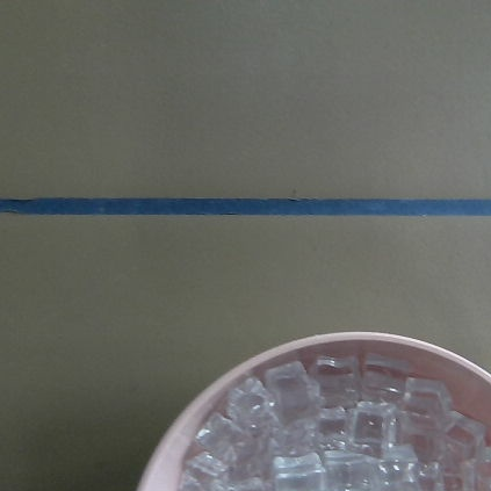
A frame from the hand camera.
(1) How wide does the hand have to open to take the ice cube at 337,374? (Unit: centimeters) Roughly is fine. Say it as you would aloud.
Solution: Two centimetres.
